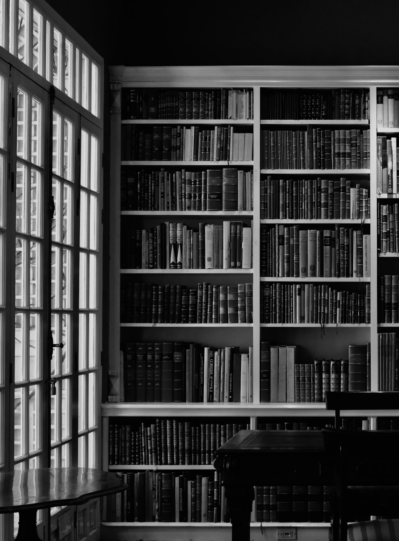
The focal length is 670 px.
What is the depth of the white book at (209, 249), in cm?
424.2
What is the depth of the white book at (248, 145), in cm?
427.3
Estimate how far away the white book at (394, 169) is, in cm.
421.9
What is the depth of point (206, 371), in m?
4.20
